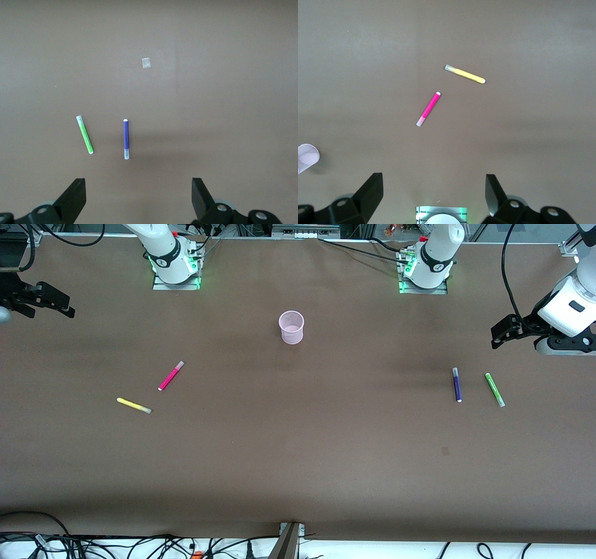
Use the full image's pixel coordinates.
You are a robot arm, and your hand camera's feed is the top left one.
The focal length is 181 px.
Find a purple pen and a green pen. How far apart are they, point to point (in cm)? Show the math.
Purple pen: at (126, 139), depth ≈ 58.9 cm
Green pen: at (85, 135), depth ≈ 58.8 cm
Gap across the image ≈ 13.3 cm
Depth gap = 58.9 - 58.8 = 0.1 cm
Straight-line distance = √(gap across the image² + depth gap²) = √(13.3² + 0.1²) = 13.3 cm
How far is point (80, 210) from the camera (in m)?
0.139
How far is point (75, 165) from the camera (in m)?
0.613
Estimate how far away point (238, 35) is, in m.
0.534
